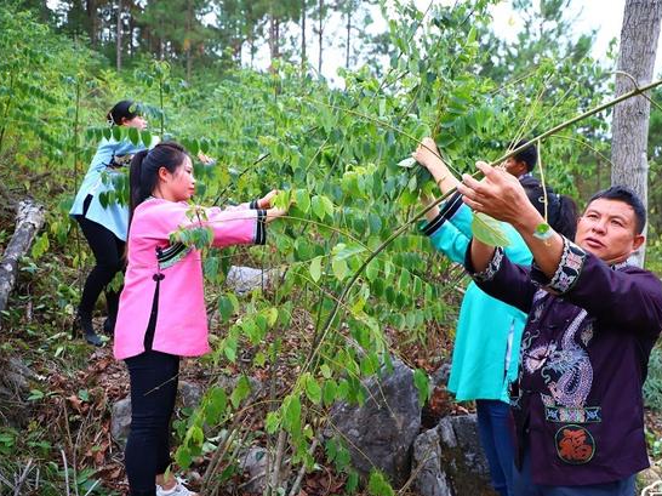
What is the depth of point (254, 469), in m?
3.04
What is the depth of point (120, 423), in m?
3.19
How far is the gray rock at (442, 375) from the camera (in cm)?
400.0
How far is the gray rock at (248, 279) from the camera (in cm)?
351.0
